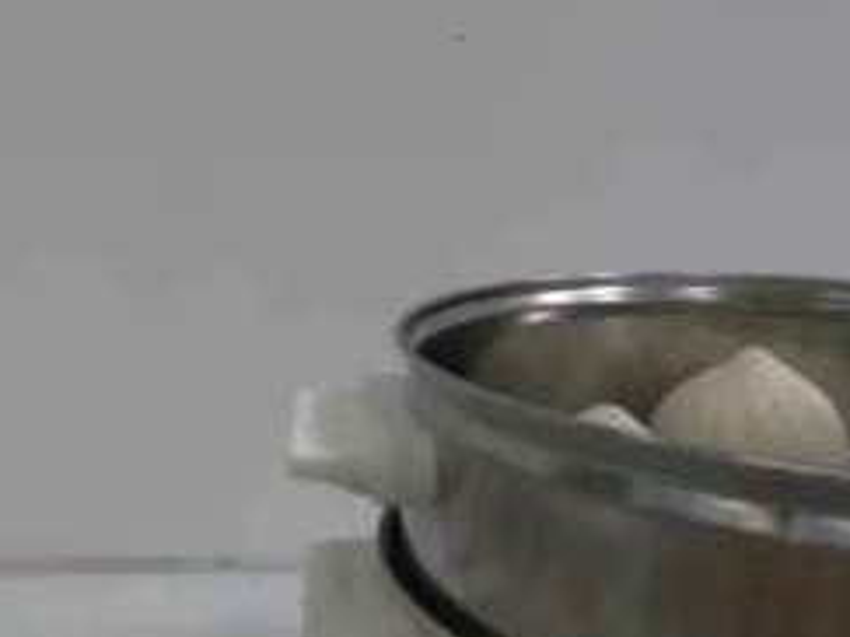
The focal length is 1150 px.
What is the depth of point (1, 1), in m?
0.626
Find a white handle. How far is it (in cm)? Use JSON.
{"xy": [358, 446], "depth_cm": 34.8}
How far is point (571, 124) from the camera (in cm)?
65.9
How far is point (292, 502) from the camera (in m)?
0.725
